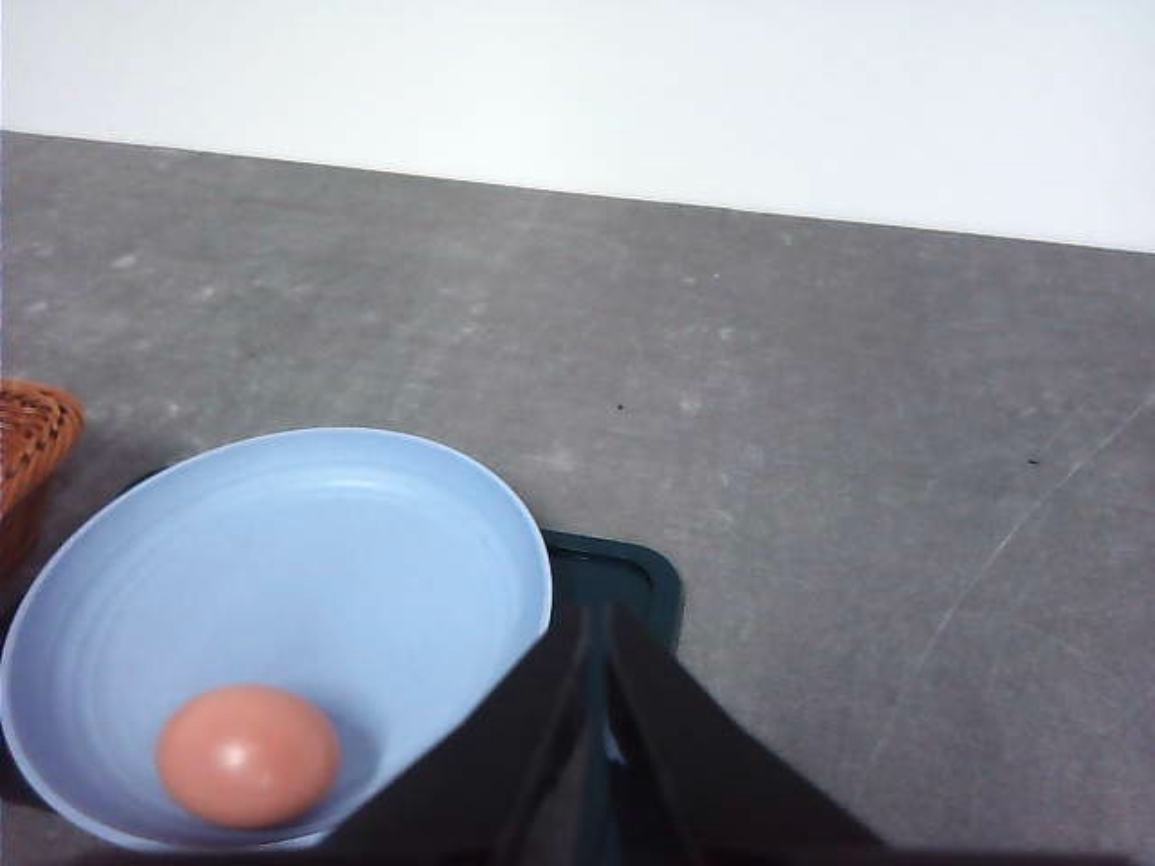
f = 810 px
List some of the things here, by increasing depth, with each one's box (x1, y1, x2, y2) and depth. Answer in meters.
- orange round object: [155, 686, 341, 828]; 0.254 m
- brown wicker basket: [0, 379, 85, 577]; 0.356 m
- light blue plate: [0, 429, 550, 852]; 0.356 m
- black tray: [0, 530, 682, 862]; 0.372 m

